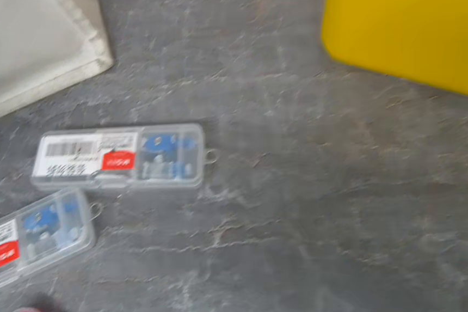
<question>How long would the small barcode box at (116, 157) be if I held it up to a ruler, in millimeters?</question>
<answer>about 126 mm</answer>
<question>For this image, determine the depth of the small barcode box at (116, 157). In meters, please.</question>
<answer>about 0.260 m</answer>
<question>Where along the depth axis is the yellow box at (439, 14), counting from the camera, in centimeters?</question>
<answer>about 19.4 cm</answer>
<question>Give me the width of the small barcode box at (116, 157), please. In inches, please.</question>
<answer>about 1.6 in</answer>
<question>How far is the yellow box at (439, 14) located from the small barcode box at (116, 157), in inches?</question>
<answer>about 8.1 in</answer>
